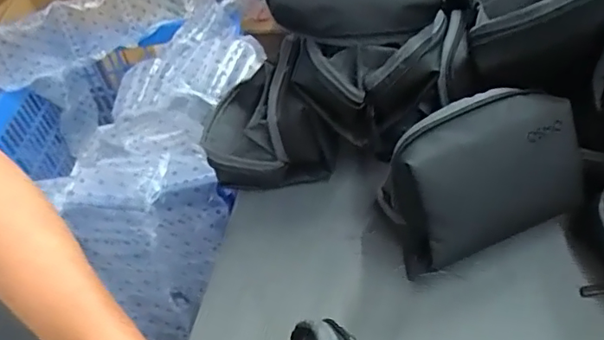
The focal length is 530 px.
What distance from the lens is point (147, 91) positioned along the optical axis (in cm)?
165.4

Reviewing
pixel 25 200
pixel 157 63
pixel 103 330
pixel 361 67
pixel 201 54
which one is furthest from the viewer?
pixel 157 63

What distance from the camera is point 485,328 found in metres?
0.411

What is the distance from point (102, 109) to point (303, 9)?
1.912 metres

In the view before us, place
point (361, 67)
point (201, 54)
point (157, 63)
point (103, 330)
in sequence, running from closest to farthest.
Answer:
point (103, 330)
point (361, 67)
point (201, 54)
point (157, 63)

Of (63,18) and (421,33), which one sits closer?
(421,33)

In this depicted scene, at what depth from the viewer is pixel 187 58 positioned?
1.597 meters

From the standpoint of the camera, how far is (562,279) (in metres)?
0.423

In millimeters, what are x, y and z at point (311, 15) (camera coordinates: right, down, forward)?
(11, -140, 484)

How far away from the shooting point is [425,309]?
437mm

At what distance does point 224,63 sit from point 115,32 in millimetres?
743

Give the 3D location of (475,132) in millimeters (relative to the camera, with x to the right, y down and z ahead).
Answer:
(136, -29, 396)

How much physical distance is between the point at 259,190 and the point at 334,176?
3.35 inches

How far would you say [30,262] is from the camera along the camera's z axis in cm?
27.9

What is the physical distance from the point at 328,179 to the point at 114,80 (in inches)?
71.68

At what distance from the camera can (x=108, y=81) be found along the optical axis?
2.202 m

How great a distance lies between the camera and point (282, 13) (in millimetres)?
490

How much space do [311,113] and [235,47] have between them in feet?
3.074

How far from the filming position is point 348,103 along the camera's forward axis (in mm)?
514

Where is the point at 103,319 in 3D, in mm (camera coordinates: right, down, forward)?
(-93, 72, 269)

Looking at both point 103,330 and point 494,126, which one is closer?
point 103,330

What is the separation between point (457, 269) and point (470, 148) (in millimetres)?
125

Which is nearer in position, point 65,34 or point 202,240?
point 202,240
